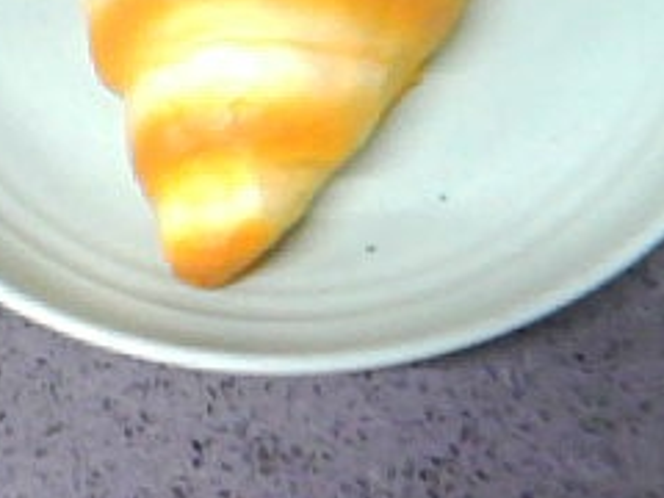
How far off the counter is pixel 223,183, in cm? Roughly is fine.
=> 3 centimeters.
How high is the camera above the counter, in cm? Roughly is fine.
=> 25 centimeters.
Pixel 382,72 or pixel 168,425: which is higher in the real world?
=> Pixel 382,72.
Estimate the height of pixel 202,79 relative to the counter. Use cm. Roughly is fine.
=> 4 centimeters.
